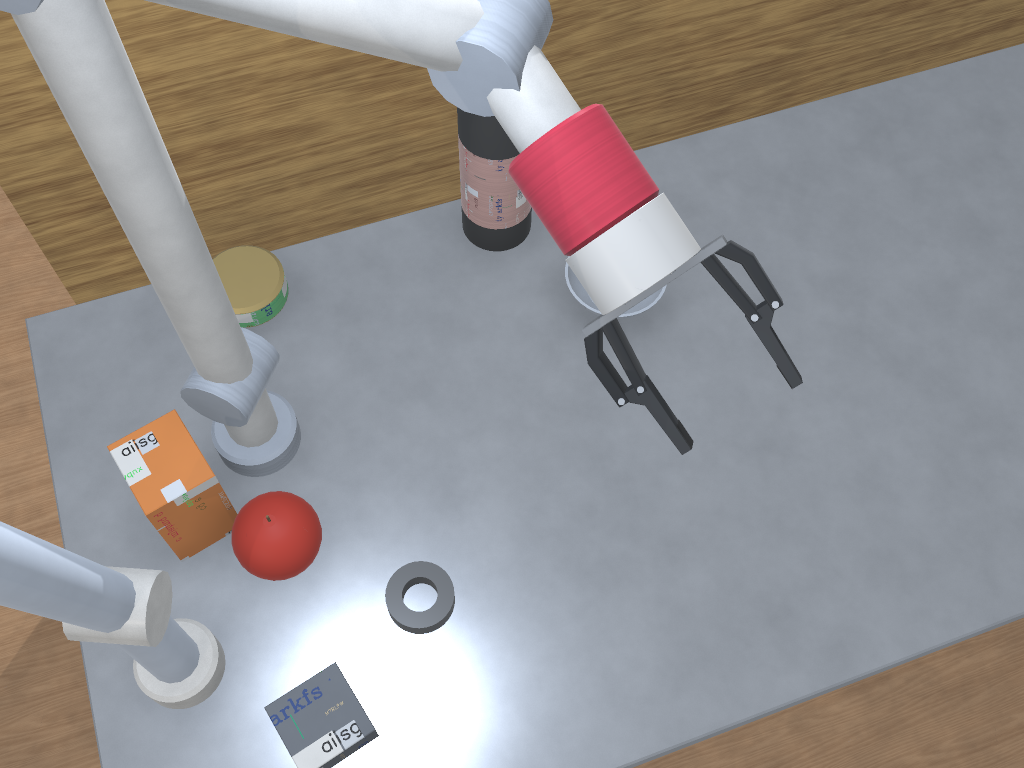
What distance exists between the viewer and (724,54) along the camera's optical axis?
1.480m

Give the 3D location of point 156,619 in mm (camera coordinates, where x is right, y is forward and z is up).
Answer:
(-257, 772, -170)

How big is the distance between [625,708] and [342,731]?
24.4 cm

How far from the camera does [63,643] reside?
67.51 inches

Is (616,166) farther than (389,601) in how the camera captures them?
No

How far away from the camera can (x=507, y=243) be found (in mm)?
1150

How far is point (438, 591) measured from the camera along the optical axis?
0.959m

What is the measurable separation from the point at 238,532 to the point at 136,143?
0.401 metres

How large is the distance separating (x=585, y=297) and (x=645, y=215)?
1.538 feet

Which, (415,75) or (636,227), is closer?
(636,227)

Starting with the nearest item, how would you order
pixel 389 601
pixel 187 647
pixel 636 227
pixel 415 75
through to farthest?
1. pixel 636 227
2. pixel 187 647
3. pixel 389 601
4. pixel 415 75

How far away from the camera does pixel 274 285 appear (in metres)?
1.094

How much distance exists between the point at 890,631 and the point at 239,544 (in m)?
0.587

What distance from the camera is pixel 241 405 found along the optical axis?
0.903 meters

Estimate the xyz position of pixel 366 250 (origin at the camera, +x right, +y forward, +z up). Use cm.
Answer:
(-15.8, 115.9, 14.5)

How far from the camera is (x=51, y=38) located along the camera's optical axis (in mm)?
564

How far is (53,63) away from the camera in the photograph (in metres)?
0.580
